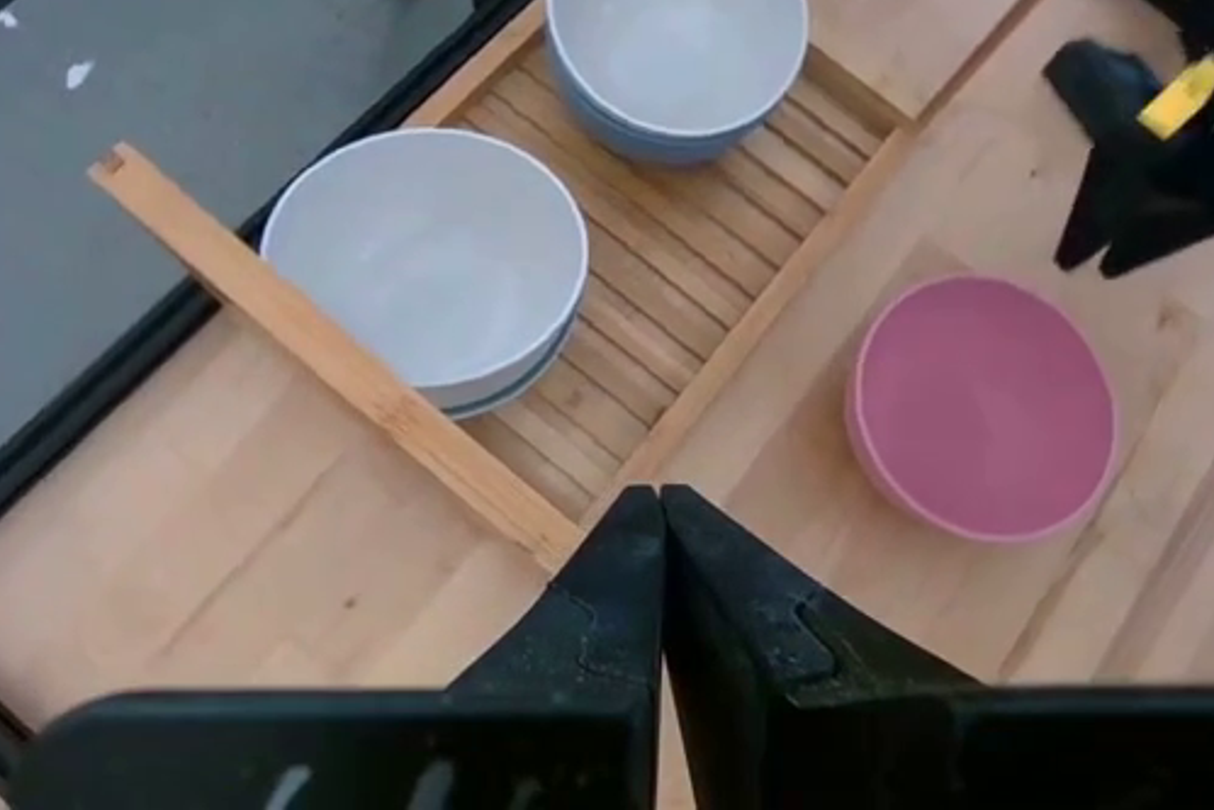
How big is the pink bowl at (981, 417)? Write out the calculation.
True span: about 14.3 cm
Edges: (930, 521), (1041, 299)
Apparent span = sqrt((1041 - 930)^2 + (521 - 299)^2) = 248 px
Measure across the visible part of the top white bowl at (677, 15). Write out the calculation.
True span: about 14.1 cm
Edges: (553, 36), (806, 36)
Apparent span = 806 - 553 = 253 px
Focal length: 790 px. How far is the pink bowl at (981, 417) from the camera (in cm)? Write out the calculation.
Depth = focal length * true span / apparent span = 790 * 14.3 / 248 = 45.6 cm
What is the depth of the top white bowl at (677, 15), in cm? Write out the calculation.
Depth = focal length * true span / apparent span = 790 * 14.1 / 253 = 44.0 cm
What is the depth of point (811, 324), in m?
0.502
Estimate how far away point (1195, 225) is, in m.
0.359
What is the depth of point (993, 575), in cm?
47.4
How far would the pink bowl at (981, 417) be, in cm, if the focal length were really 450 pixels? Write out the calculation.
Depth = focal length * true span / apparent span = 450 * 14.3 / 248 = 25.9 cm
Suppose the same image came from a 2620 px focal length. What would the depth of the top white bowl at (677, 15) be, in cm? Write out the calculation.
Depth = focal length * true span / apparent span = 2620 * 14.1 / 253 = 146.0 cm
